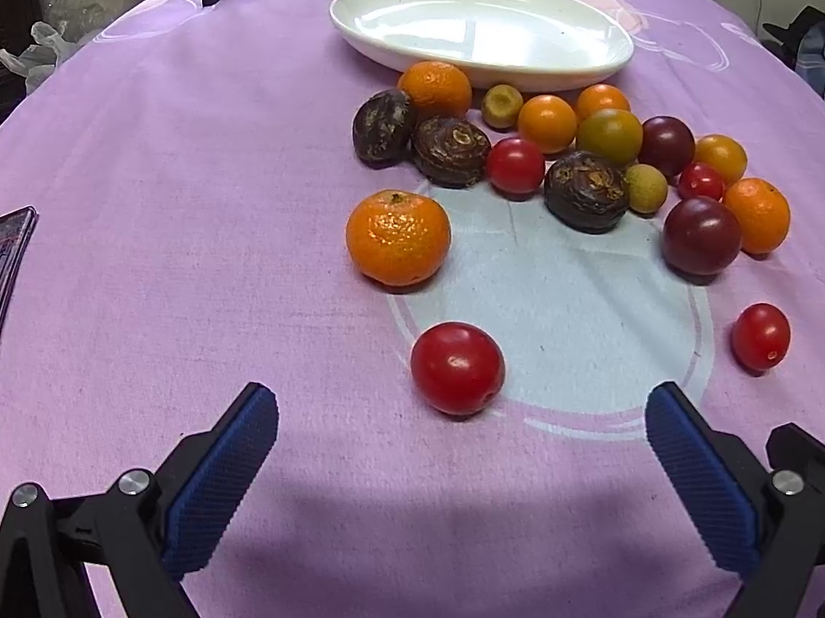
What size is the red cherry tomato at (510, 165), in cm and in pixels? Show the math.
Real size ~ 3.0 cm
Edges: (487, 159), (545, 174)
Size in the image = sqrt((545 - 487)**2 + (174 - 159)**2) = 60 px
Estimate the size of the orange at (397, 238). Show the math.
Real size ~ 4.2 cm
Edges: (345, 238), (450, 238)
Size in the image = 450 - 345 = 105 px
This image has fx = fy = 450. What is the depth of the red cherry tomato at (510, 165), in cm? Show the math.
Distance = focal length * real size / size in the image = 450 * 3.0 / 60 = 22.5 cm
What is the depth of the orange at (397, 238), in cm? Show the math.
Distance = focal length * real size / size in the image = 450 * 4.2 / 105 = 18.0 cm
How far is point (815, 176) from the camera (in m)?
0.29
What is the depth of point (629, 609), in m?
0.11
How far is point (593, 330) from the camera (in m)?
0.18
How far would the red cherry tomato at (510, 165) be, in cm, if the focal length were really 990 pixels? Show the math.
Distance = focal length * real size / size in the image = 990 * 3.0 / 60 = 49.5 cm
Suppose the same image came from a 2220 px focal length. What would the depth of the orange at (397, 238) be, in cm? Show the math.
Distance = focal length * real size / size in the image = 2220 * 4.2 / 105 = 88.8 cm
